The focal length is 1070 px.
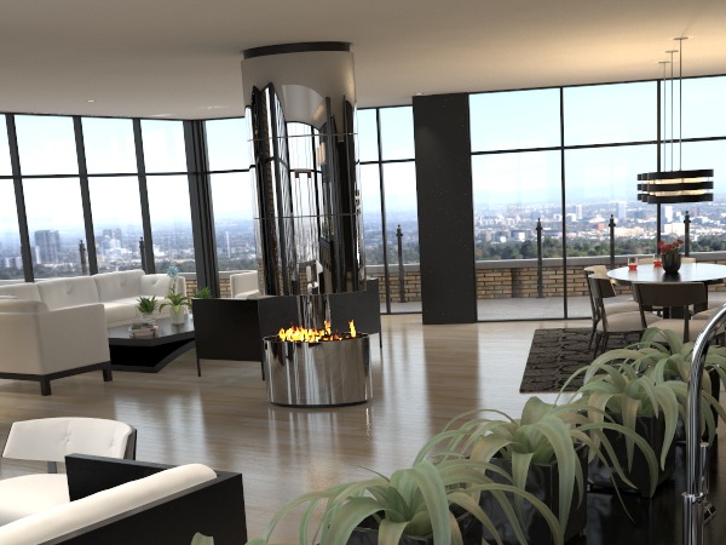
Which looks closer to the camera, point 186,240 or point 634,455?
point 634,455

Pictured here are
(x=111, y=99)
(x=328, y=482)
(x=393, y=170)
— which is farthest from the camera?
(x=393, y=170)

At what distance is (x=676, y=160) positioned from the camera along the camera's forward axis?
1263 centimetres

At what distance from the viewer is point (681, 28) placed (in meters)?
8.47

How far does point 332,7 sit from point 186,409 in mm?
3501

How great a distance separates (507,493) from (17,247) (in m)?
11.7

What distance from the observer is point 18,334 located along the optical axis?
976 cm

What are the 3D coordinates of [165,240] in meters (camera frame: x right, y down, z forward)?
(-2.63, -0.41, 14.50)

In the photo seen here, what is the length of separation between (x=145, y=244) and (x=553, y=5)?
8.30 meters

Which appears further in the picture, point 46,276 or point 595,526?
point 46,276

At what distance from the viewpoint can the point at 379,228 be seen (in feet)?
48.0

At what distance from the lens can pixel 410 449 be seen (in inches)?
268

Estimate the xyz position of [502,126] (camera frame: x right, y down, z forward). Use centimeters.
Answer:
(166, -171, 1302)

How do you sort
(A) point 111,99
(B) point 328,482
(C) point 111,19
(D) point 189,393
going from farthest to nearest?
(A) point 111,99
(D) point 189,393
(C) point 111,19
(B) point 328,482

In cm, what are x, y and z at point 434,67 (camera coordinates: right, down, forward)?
(67, -187, 1021)

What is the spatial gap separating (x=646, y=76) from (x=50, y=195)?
23.0 ft

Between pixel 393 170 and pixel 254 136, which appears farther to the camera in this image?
pixel 393 170

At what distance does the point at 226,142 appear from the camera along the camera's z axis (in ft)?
49.1

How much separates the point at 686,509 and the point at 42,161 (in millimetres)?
12207

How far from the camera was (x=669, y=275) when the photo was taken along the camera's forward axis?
31.5 feet

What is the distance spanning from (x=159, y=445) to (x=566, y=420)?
6.01m

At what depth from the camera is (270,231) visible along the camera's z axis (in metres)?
8.36

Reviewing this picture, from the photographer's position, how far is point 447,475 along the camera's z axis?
55.3 inches
